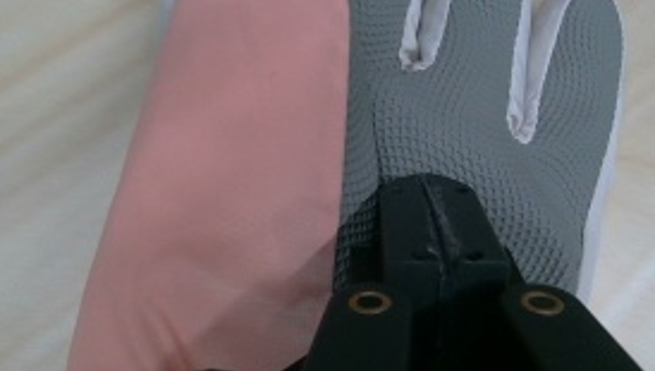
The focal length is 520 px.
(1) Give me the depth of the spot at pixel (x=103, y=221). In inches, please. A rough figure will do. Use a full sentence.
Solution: The camera is separated from the spot at pixel (x=103, y=221) by 5 inches.
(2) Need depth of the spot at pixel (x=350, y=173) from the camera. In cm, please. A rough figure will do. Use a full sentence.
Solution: The camera sees the spot at pixel (x=350, y=173) at a depth of 11 centimetres.
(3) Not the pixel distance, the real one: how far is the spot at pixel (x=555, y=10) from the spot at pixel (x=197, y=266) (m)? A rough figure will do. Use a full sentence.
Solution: The real-world distance between the spot at pixel (x=555, y=10) and the spot at pixel (x=197, y=266) is approximately 0.11 metres.
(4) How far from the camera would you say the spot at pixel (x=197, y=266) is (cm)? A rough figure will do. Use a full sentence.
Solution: Relative to the camera, the spot at pixel (x=197, y=266) sits at a depth of 10 centimetres.
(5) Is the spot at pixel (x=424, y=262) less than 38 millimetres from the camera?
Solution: no
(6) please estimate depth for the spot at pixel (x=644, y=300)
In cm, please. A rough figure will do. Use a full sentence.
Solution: Measured from the camera, the spot at pixel (x=644, y=300) is 12 centimetres away.
